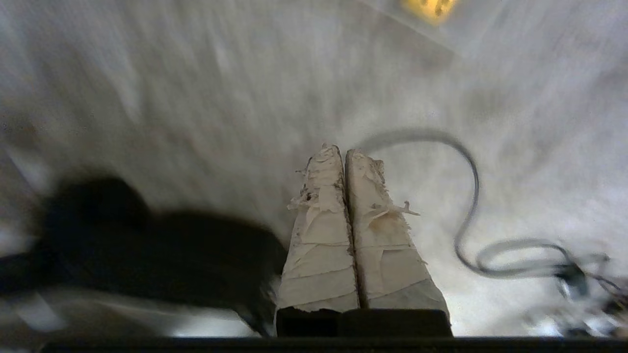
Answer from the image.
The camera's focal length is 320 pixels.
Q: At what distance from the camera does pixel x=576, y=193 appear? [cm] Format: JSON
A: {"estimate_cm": 57.3}
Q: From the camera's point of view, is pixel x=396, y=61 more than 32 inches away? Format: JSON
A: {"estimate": false}
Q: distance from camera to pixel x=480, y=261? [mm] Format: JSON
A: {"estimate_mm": 665}
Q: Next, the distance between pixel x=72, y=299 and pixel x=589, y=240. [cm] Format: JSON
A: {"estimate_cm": 87.7}
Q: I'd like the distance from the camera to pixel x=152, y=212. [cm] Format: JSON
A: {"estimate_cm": 52.2}
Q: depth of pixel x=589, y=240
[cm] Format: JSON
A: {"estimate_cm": 65.4}
